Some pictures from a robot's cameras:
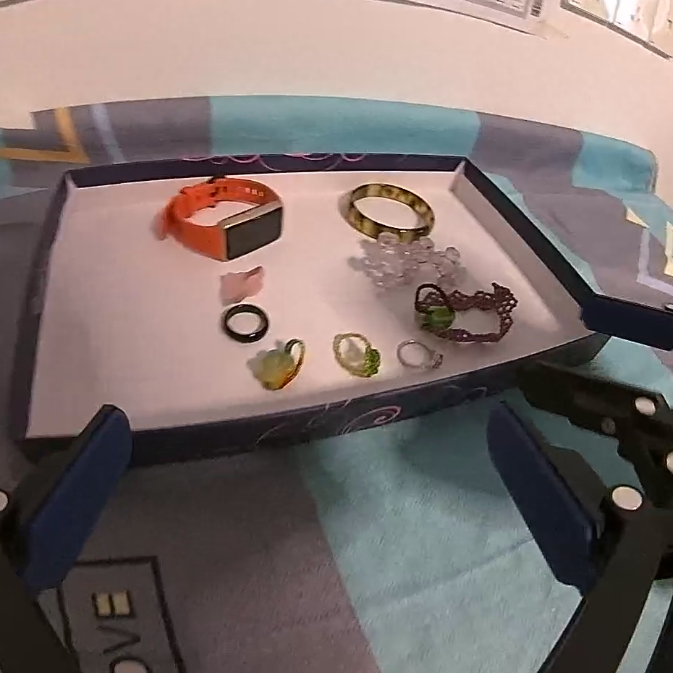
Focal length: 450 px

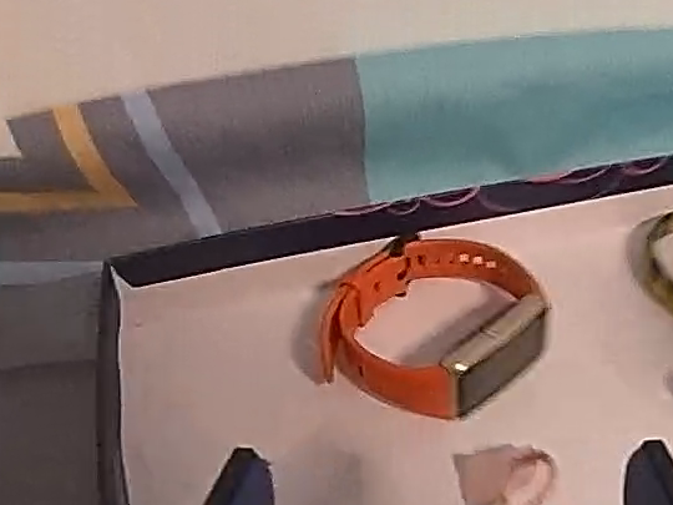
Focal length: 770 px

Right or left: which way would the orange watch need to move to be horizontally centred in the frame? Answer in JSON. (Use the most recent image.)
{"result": "left"}
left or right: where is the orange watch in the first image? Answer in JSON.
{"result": "left"}
